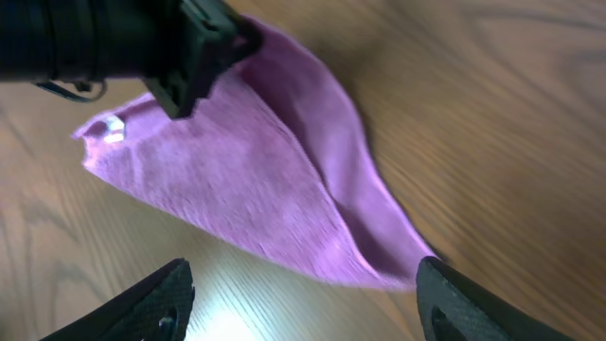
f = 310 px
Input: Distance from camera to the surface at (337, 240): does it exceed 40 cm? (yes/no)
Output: no
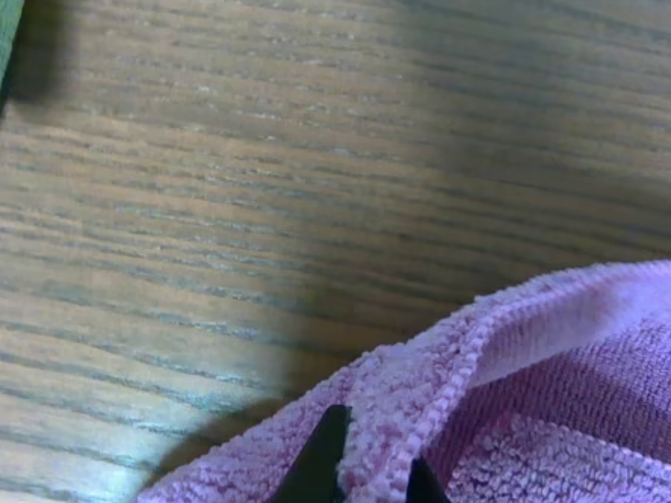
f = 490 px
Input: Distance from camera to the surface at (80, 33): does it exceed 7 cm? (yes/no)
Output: yes
